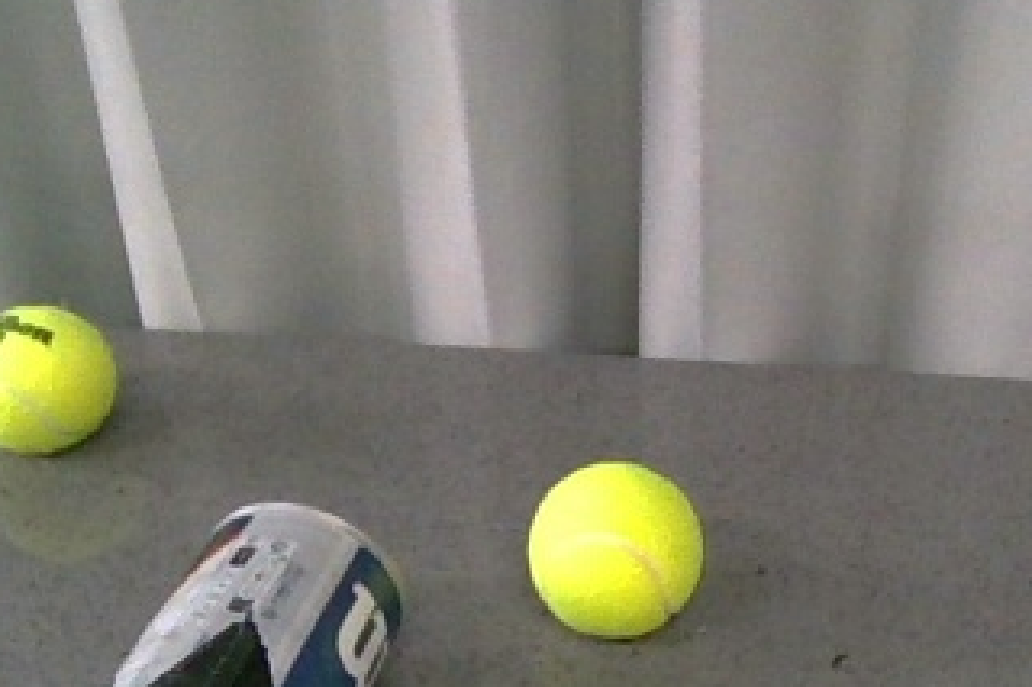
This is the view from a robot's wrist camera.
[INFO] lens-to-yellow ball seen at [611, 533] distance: 0.48 meters
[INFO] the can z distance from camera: 0.42 meters
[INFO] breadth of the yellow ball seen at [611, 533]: 0.07 meters
